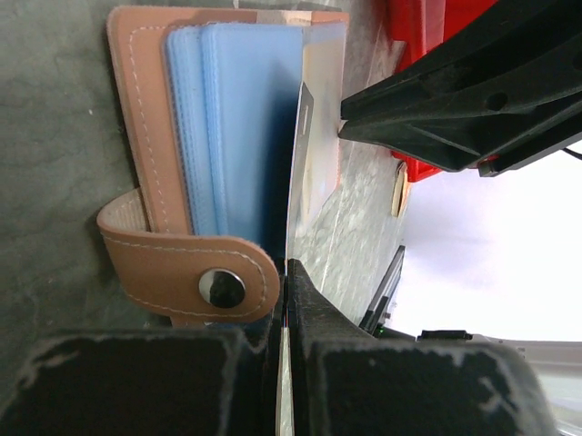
1. Find the depth of pixel <540, 53>. I need it in cm. Just the number.
16.4
2. Please tell me whether pixel <430, 24> or pixel <269, 52> is farther from the camera.
pixel <430, 24>
3. What is the direct line distance between pixel <269, 52> and pixel <249, 262> (cm)? Just the number.
7.2
4. How long would a straight line from pixel <55, 183> to pixel <454, 91> be (cm)? Just the number.
18.4
5. Tell me if pixel <299, 292> is farther away than pixel <55, 183>.
Yes
